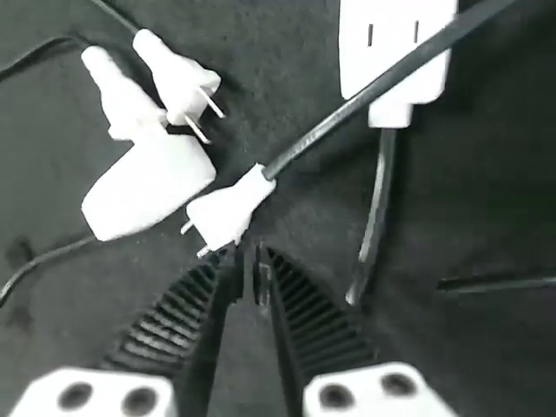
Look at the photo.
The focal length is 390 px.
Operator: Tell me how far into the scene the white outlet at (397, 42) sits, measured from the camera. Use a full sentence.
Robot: The distance from the camera to the white outlet at (397, 42) is 4.3 in.
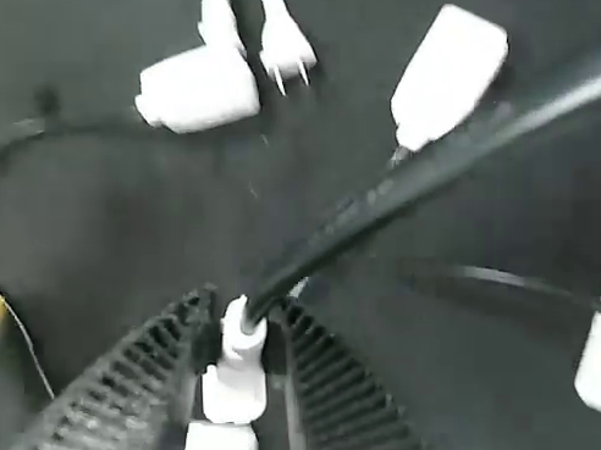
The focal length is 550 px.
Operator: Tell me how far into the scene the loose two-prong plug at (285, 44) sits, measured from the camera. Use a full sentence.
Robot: The distance from the camera to the loose two-prong plug at (285, 44) is 10.6 in.
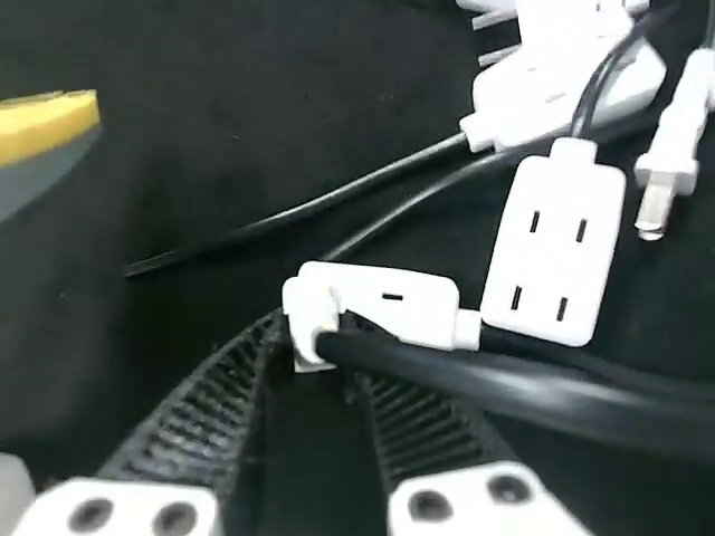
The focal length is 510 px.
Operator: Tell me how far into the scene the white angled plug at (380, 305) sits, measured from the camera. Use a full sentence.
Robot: The distance from the camera to the white angled plug at (380, 305) is 5.8 in.
